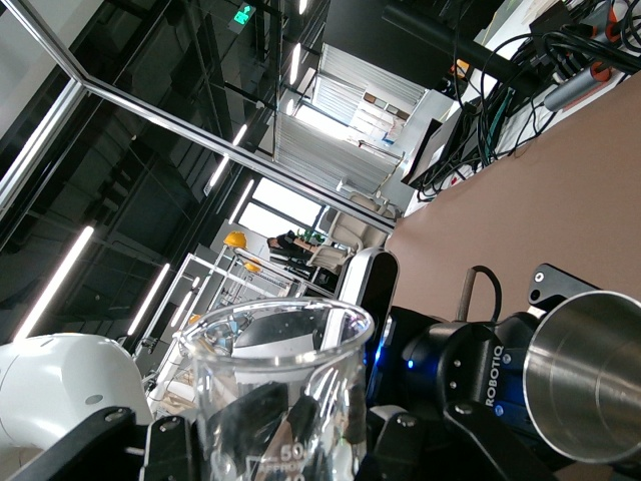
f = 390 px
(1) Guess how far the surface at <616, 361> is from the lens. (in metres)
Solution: 0.140 metres
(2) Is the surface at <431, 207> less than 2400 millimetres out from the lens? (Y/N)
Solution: Y
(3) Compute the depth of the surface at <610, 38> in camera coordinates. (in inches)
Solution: 21.2 inches
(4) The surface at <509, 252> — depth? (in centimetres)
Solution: 54.5 centimetres
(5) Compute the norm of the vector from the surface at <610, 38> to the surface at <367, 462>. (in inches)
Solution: 26.9 inches
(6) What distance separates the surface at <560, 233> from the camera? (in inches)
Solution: 17.9 inches
